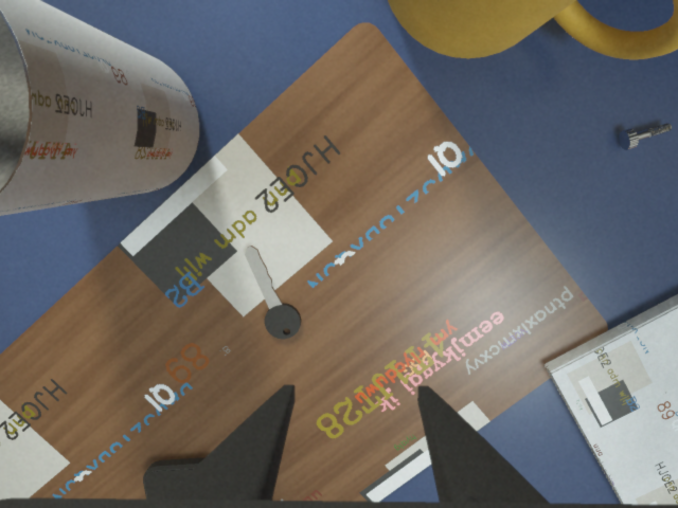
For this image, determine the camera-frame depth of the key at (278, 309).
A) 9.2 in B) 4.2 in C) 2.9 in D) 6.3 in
A

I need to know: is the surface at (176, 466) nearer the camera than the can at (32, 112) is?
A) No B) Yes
A

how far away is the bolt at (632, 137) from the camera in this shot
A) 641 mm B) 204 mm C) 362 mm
B

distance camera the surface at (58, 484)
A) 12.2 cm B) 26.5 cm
B

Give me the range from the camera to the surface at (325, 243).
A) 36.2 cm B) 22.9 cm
B

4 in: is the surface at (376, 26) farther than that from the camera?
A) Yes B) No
A

